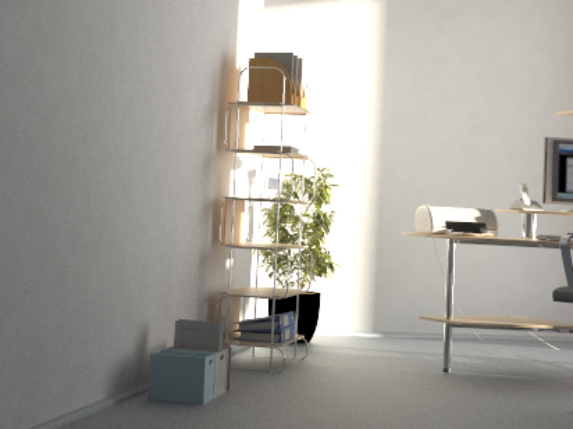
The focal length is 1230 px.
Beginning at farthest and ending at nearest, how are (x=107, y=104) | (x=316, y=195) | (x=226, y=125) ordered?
(x=316, y=195)
(x=226, y=125)
(x=107, y=104)

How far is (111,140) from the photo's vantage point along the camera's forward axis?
4992mm

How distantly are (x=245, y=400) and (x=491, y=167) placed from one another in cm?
379

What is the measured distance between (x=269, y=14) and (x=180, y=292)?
111 inches

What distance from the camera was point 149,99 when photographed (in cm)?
542

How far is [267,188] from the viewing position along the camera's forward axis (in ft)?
21.7

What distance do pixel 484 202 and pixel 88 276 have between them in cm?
439

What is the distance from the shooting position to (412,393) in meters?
5.89

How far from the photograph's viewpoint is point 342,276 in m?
8.39

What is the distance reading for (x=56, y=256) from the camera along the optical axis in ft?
14.8

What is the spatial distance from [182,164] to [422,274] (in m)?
3.02

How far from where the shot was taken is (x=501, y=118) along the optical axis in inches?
341

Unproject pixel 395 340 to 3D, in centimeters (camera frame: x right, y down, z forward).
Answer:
(71, 82, 821)

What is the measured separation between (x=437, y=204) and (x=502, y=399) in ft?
9.32

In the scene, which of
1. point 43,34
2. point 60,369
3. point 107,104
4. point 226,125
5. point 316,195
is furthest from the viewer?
point 316,195

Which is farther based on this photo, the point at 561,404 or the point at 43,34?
the point at 561,404

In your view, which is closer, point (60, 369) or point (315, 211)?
point (60, 369)

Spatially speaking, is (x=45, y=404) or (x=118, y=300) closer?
(x=45, y=404)

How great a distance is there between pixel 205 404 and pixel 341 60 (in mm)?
3692

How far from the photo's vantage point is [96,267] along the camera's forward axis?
491 cm

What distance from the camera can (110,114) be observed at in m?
4.96

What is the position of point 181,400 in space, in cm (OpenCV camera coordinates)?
(-45, 78, 528)

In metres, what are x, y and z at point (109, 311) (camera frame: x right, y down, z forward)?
(-0.73, 0.40, 5.07)
